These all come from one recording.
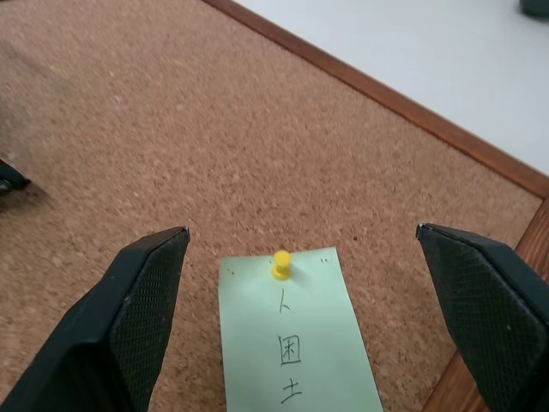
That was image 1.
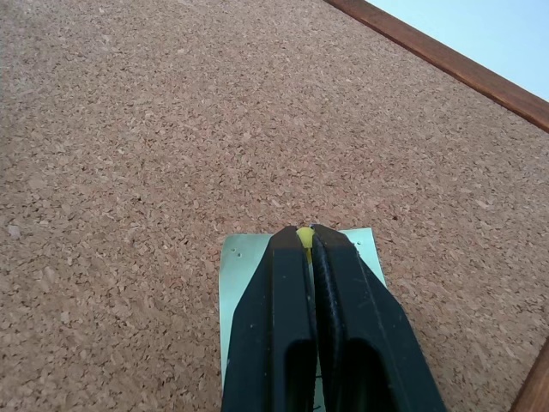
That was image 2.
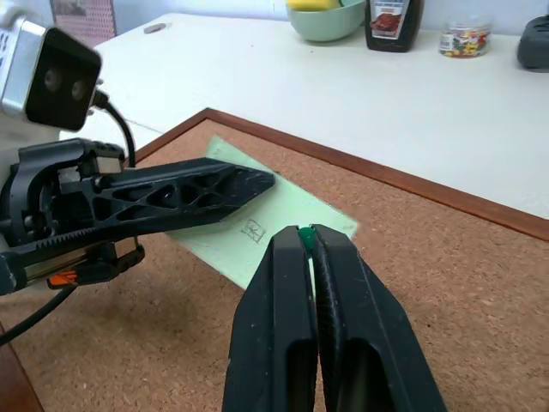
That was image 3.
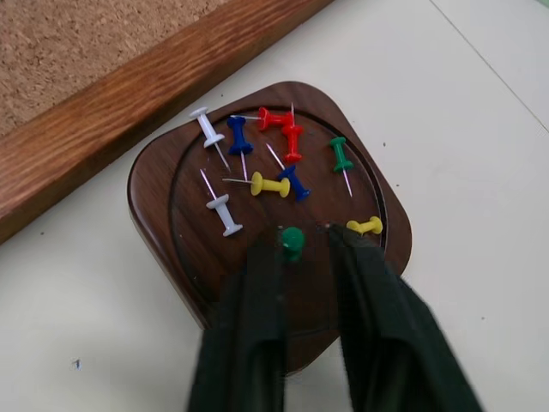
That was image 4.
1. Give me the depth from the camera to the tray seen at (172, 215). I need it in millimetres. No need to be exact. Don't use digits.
One hundred eight millimetres
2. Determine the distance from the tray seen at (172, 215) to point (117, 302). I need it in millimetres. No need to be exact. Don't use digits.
Thirty-two millimetres
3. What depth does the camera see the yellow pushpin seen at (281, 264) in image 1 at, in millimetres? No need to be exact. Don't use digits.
One hundred twenty-seven millimetres
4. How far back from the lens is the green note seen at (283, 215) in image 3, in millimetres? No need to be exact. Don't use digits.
One hundred thirty-nine millimetres
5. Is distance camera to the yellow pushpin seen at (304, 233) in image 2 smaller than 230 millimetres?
Yep
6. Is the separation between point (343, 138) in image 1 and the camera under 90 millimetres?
Nope
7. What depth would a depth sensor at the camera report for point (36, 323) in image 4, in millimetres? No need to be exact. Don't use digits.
Ninety-six millimetres
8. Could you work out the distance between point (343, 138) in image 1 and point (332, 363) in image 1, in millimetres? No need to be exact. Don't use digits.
One hundred eighteen millimetres
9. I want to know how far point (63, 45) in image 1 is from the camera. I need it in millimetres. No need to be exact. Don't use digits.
Two hundred seventeen millimetres
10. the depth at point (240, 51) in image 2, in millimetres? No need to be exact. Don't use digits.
One hundred sixty-one millimetres
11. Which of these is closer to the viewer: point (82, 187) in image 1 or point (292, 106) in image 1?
Point (82, 187) in image 1
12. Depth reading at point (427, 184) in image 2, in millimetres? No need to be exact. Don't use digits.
One hundred twenty-eight millimetres
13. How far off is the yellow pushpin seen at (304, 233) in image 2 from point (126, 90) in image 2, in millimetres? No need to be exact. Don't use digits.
Ninety-nine millimetres
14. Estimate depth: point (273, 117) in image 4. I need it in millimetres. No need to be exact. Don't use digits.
One hundred thirty millimetres
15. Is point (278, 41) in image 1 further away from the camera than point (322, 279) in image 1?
Yep
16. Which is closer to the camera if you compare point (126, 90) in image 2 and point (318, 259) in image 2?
Point (318, 259) in image 2
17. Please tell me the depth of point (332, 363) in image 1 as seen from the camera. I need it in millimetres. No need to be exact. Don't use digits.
One hundred eighteen millimetres
